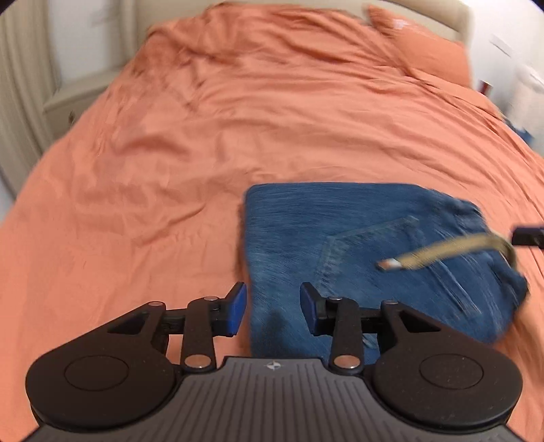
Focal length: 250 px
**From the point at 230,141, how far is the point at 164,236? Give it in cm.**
16.7

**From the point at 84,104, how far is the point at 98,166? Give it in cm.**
87.0

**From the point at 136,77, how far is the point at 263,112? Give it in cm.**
51.8

